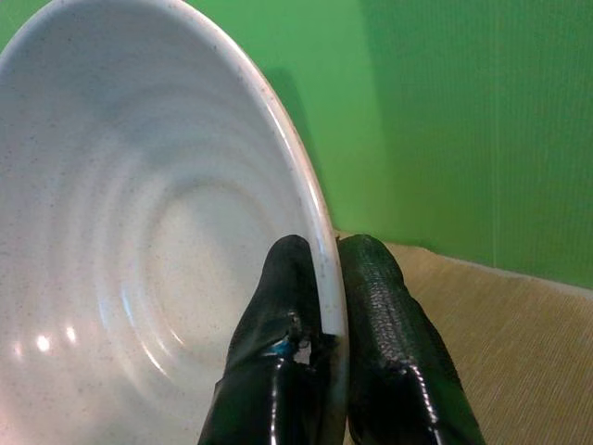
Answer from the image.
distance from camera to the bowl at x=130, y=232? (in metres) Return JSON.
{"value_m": 0.146}
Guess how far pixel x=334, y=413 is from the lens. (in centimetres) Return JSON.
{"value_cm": 6.4}
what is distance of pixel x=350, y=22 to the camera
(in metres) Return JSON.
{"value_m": 0.267}
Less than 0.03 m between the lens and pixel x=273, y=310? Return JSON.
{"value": false}
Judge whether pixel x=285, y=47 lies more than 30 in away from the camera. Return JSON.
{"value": false}
